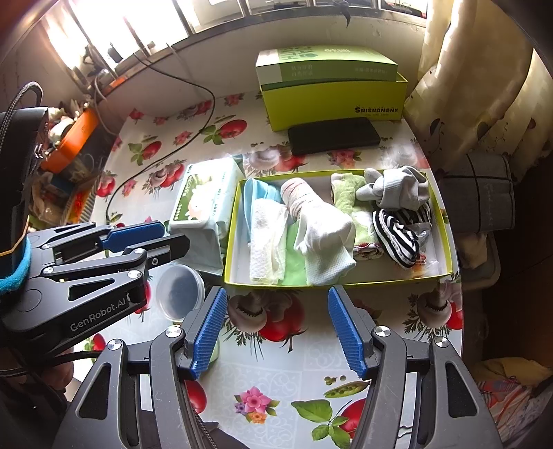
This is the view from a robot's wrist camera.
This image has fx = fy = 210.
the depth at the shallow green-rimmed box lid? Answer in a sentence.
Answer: In this image, the depth of the shallow green-rimmed box lid is roughly 207mm.
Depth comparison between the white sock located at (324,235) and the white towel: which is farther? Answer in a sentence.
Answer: Between the white sock located at (324,235) and the white towel, the greater distance from the camera belongs to the white towel.
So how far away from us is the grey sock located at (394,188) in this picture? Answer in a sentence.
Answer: From the look of it, the grey sock located at (394,188) is 220mm from the camera.
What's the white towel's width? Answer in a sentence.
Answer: A gripper closing on the white towel needs an opening of about 44mm.
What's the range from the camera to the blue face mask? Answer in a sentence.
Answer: The blue face mask is at a depth of 279mm.
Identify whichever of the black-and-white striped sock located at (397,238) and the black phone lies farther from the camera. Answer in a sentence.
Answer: Looking at the black-and-white striped sock located at (397,238) and the black phone, the one further back is the black phone.
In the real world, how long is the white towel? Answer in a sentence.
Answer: A ruler laid along the white towel would read about 104mm.
